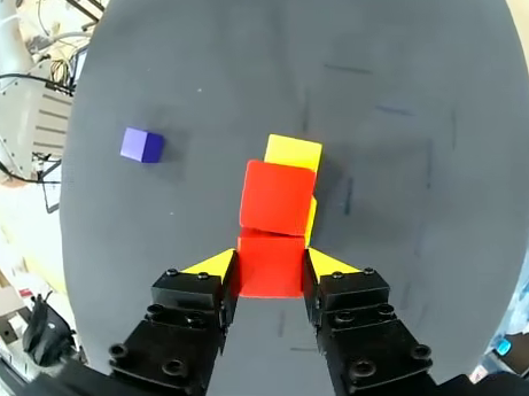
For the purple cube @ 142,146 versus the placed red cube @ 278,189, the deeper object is the purple cube.
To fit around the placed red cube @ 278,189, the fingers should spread 29 millimeters.
